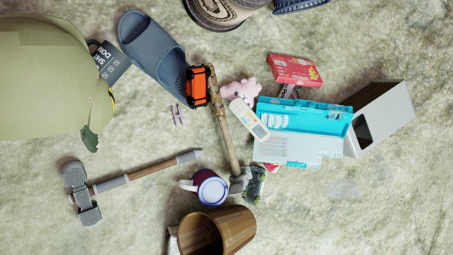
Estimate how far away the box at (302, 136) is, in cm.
81.4
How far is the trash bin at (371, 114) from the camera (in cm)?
91.2
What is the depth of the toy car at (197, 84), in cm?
71.5
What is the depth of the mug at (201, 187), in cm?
79.0
